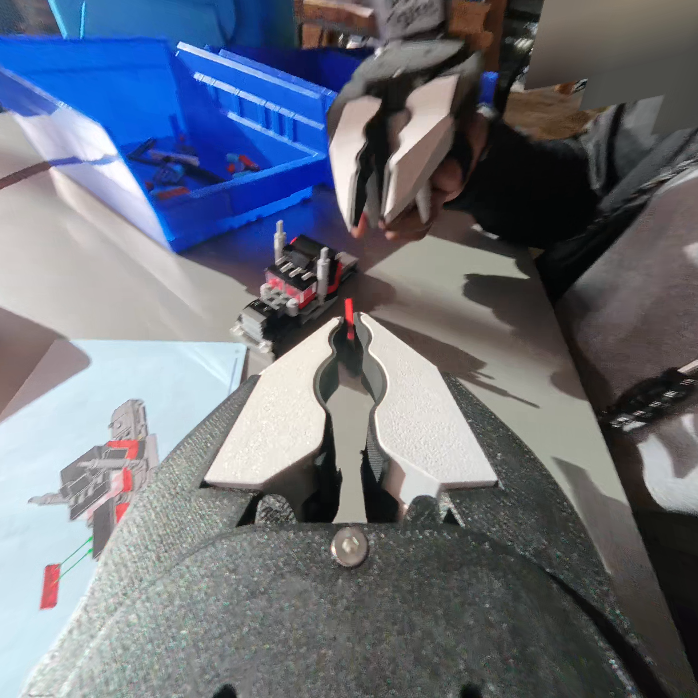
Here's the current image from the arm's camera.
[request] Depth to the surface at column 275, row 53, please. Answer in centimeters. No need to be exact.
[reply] Looks like 46 cm.
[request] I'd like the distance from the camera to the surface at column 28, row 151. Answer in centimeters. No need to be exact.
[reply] Roughly 37 cm from the viewpoint.
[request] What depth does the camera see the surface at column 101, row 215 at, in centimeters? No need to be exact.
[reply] Somewhere near 30 cm.
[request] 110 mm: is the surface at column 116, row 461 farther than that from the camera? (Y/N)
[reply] Y
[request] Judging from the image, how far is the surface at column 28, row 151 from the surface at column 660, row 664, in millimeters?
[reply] I get 707 mm.
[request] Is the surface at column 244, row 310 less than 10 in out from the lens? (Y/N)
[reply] Y
